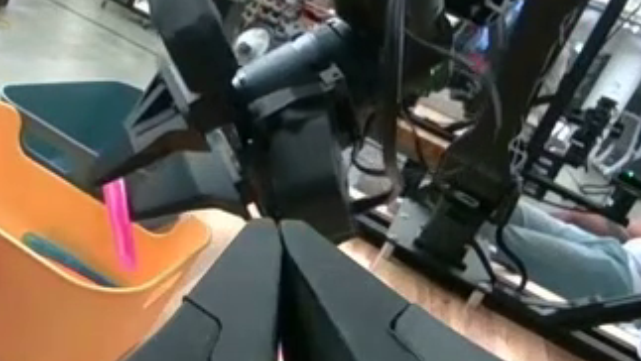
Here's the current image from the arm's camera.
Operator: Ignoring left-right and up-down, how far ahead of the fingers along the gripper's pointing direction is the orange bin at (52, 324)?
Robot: Close to 16.6 cm.
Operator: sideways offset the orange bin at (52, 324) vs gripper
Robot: Close to 9.5 cm to the left.
